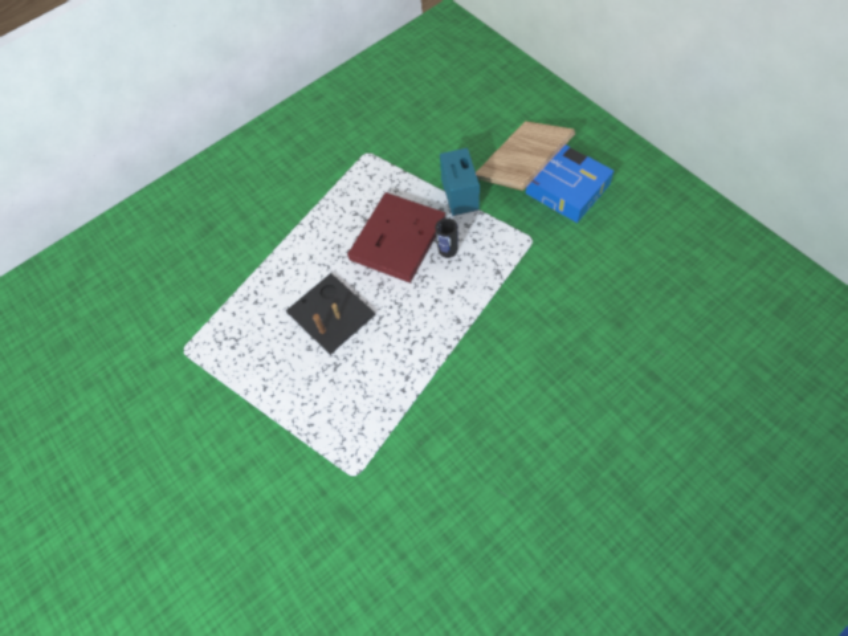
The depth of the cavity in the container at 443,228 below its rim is 4.9 cm.
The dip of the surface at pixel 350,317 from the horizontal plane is 0 degrees.
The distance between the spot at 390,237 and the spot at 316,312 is 15.4 cm.
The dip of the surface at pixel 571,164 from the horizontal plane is 0 degrees.
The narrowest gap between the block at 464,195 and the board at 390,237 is 1.0 cm.
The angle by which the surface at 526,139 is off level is 23 degrees.
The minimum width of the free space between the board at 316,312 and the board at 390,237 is 3.4 cm.
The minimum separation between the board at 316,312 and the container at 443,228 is 13.1 cm.
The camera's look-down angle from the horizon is 62 degrees.
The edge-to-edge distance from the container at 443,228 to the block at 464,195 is 4.4 cm.
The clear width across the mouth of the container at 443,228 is 2.3 cm.
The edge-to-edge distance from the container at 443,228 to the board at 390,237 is 1.0 cm.
